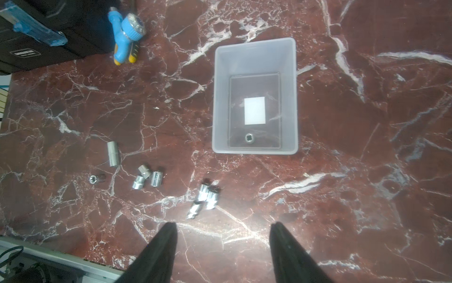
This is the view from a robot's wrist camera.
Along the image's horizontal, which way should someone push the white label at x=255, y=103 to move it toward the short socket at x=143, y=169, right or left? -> left
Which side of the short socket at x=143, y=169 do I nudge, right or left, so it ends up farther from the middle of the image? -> right
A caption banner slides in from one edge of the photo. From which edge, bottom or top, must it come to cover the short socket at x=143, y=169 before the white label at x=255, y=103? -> bottom
